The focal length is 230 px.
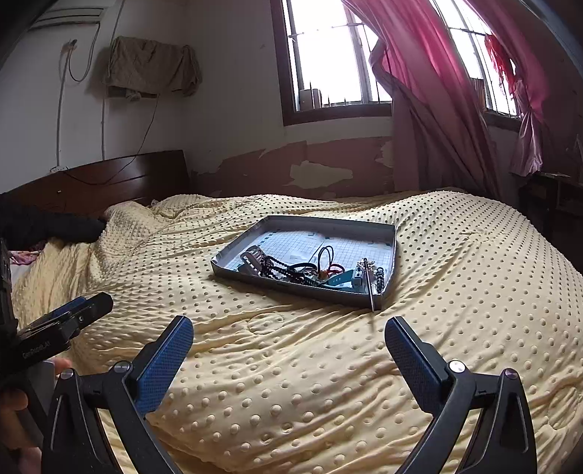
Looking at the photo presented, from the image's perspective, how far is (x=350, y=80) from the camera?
1.152 metres

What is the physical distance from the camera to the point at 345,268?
17.00 inches

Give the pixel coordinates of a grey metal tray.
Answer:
[392,247]

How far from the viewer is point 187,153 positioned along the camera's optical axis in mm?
1644

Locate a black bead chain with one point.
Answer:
[272,267]

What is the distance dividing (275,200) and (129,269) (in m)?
0.546

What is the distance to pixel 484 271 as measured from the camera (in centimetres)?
27.6

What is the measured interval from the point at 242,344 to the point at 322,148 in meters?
1.202

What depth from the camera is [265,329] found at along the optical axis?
0.307 metres

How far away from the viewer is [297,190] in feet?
4.586

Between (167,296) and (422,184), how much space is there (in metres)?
1.166

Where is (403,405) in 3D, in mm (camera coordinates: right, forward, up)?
(109, 155, -159)

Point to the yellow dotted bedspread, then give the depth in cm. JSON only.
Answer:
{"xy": [460, 254], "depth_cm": 34.5}

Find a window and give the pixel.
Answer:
[329, 49]

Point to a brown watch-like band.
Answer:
(253,258)

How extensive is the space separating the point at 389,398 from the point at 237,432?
0.153m

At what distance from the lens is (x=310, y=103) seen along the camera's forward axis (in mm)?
1252

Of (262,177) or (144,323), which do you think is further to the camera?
(262,177)

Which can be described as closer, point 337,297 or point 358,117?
point 337,297

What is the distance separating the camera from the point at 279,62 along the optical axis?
115.5 cm

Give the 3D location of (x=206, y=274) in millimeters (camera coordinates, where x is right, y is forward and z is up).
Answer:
(-186, 473, -79)

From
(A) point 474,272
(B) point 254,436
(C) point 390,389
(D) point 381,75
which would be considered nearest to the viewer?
(B) point 254,436

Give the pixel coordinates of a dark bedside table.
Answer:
[553, 202]
